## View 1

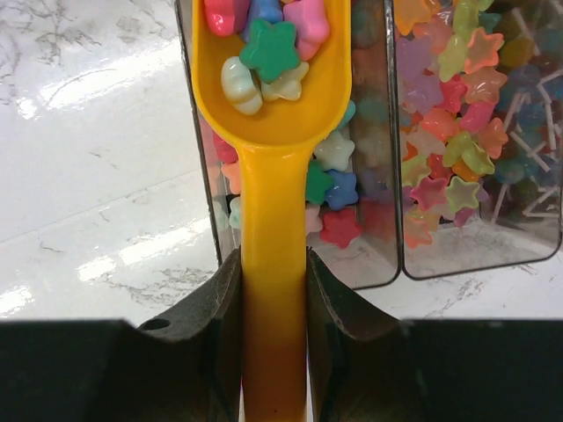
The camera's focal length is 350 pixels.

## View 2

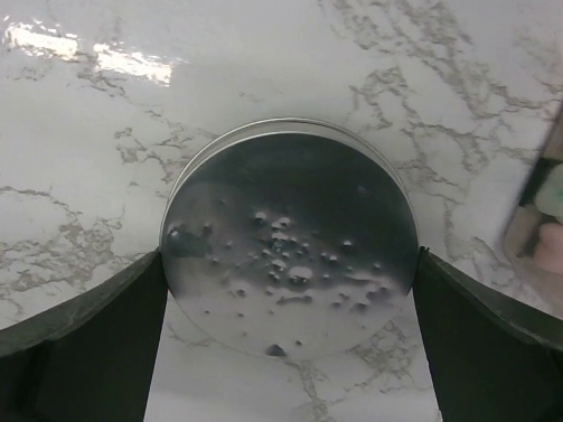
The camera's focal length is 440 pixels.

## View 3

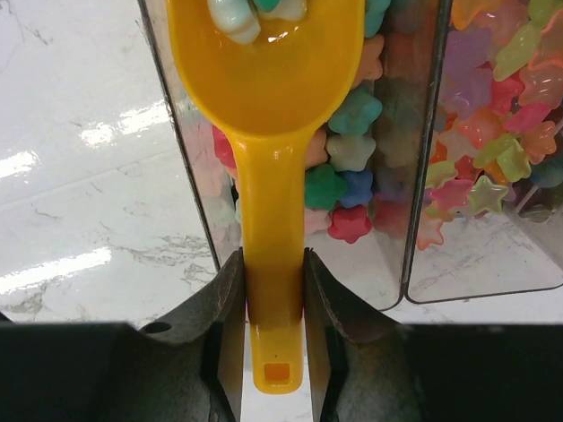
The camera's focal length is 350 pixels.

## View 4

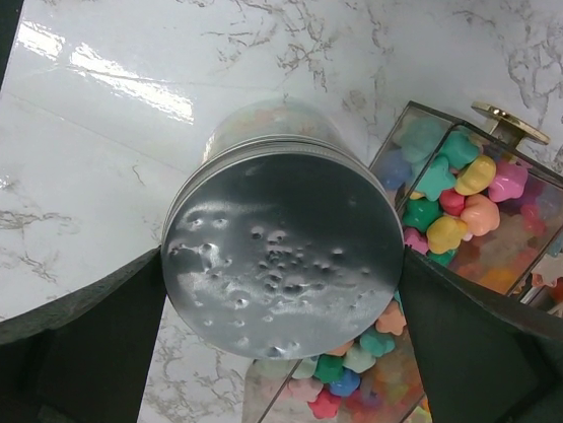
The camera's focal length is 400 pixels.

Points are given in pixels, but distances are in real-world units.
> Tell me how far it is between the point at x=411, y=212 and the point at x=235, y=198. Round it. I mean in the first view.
About 10 cm
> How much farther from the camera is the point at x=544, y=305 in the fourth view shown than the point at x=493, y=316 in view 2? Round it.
18 cm
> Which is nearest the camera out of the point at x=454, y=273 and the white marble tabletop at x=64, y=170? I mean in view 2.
The point at x=454, y=273
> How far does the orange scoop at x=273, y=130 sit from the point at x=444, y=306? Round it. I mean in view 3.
About 22 cm
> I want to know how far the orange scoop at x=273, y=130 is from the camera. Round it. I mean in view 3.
About 11 cm
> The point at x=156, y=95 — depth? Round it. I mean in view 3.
About 16 cm
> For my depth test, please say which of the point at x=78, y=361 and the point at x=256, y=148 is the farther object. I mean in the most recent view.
The point at x=256, y=148
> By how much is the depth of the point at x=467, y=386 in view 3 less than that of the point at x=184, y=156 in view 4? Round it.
19 cm
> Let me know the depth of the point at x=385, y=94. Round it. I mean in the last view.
About 22 cm
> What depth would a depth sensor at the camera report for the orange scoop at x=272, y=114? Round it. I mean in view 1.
About 12 cm
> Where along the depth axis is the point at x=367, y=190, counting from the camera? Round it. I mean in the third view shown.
About 17 cm
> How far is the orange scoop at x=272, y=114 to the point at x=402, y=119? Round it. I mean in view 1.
About 9 cm
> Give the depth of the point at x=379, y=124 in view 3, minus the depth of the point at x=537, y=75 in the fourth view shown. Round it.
-6 cm
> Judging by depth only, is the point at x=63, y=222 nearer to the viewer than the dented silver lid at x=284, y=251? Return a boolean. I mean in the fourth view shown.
False
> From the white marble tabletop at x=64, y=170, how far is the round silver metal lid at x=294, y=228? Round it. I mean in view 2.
About 8 cm
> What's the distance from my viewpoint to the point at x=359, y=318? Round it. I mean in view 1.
About 8 cm
